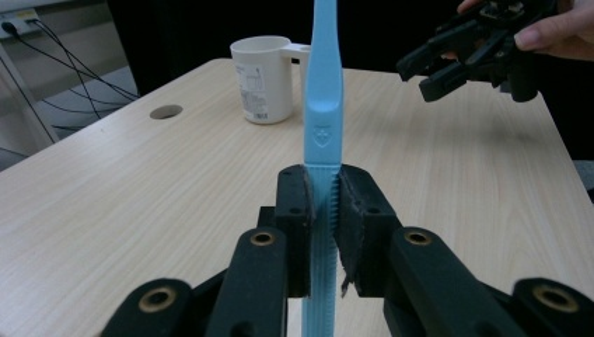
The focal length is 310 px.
(1) Between the spot at pixel (x=269, y=107) and the spot at pixel (x=66, y=70), which is at greater depth?
Solution: The spot at pixel (x=66, y=70).
(2) distance from camera to the toothbrush at (x=322, y=127)?
Solution: 83 mm.
(3) Who's farther from the camera here, the spot at pixel (x=471, y=69) or the spot at pixel (x=173, y=58)?
Solution: The spot at pixel (x=173, y=58).
(4) How far away does the spot at pixel (x=65, y=115) sit from the point where this was shot?
Solution: 1722 mm.
(5) Would you say the spot at pixel (x=519, y=132) lies more than 200 mm from where the camera is? (yes/no)
Solution: Yes.
